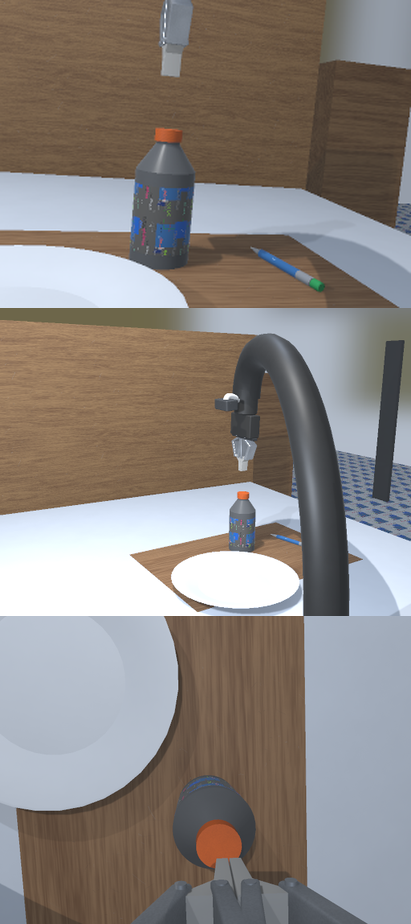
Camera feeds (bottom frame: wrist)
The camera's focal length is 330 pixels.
distance from camera to the bottle located at x=212, y=822 (centimeters) = 21.9
estimated depth of the plate located at x=77, y=704 (centimeters) = 34.1
depth reading for the spot at x=25, y=879 (centimeters) = 35.7
depth to the spot at x=88, y=817 (centimeters) = 35.5
distance from camera to the spot at x=321, y=838 (centimeters) = 36.8
depth reading for the spot at x=298, y=758 (centimeters) = 35.9
sensor-to-spot at x=324, y=753 distance (centimeters) = 36.0
